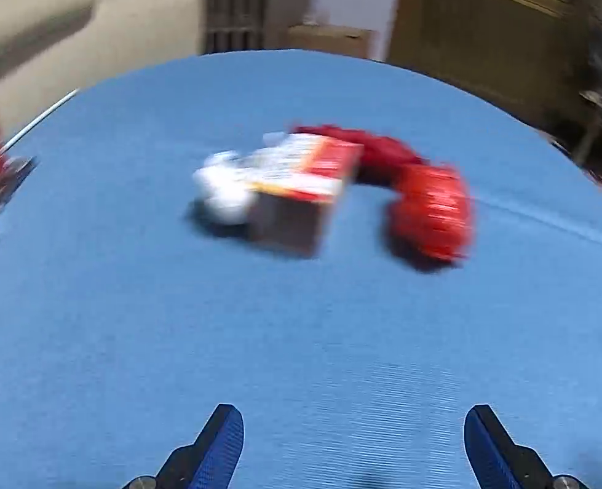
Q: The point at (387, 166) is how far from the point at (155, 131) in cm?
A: 25.5 cm
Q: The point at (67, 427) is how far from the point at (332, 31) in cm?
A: 230.4 cm
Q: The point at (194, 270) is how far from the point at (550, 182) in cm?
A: 37.6 cm
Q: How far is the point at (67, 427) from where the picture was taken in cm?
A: 15.0 cm
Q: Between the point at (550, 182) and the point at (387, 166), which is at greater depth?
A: the point at (550, 182)
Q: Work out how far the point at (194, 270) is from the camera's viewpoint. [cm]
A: 23.2 cm
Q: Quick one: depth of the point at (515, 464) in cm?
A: 6.7 cm
